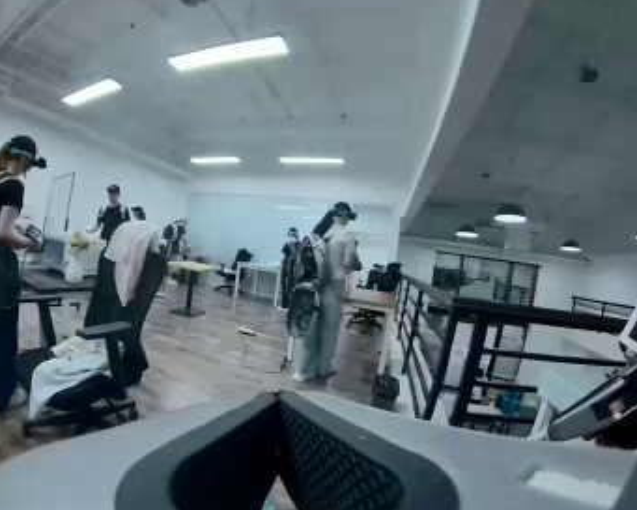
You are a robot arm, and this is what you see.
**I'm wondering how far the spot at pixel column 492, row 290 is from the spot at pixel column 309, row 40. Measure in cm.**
approximately 754.8 cm

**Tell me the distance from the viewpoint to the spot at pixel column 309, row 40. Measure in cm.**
approximately 299.7 cm

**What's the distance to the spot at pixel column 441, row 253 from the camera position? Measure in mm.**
approximately 7649 mm

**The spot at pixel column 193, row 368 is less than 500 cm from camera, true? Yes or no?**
yes

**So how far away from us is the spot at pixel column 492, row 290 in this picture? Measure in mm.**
approximately 7439 mm

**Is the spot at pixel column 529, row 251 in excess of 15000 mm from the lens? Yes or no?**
no

